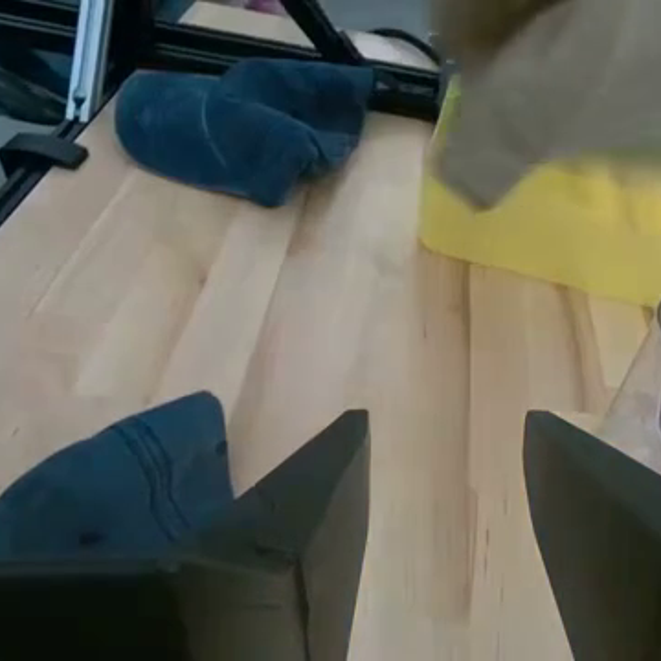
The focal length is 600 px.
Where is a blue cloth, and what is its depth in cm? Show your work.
Position in the image: (245, 131)
Endpoints: (115, 124), (359, 138)
Apparent span = √((359 − 115)² + (138 − 124)²) = 244 px
True span ≈ 20.1 cm
Distance from the camera = focal length × true span / apparent span = 600 × 20.1 / 244 = 49.4 cm
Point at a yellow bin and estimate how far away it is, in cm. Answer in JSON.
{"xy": [625, 226], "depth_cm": 41.3}
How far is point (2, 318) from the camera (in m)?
0.360
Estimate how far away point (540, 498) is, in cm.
9.7
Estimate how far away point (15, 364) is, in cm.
34.1
